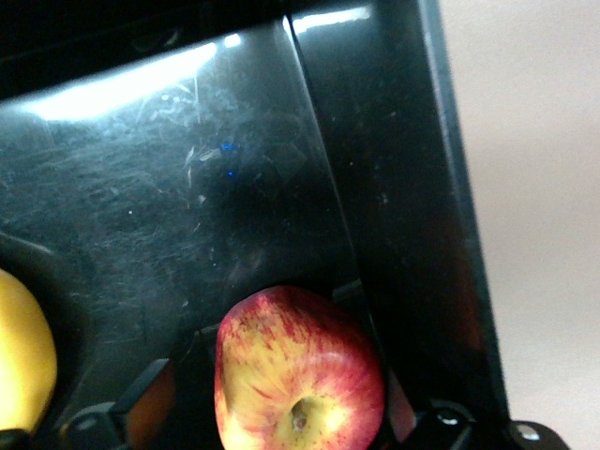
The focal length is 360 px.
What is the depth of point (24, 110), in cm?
14.7
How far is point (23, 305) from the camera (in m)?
0.149
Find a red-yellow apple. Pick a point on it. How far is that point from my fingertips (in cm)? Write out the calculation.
Where the fingertips would meet: at (280, 366), depth ≈ 16.4 cm
Red-yellow apple: at (300, 374), depth ≈ 12.5 cm
Ahead = object depth - fingertip depth = 12.5 - 16.4 = -3.9 cm
Right of the fingertips ≈ 0.9 cm
Down from the fingertips ≈ -1.2 cm
Distance = sqrt(ahead^2 + right^2 + down^2) = sqrt((-3.9)^2 + 0.9^2 + (-1.2)^2) = 4.2 cm
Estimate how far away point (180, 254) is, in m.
0.173
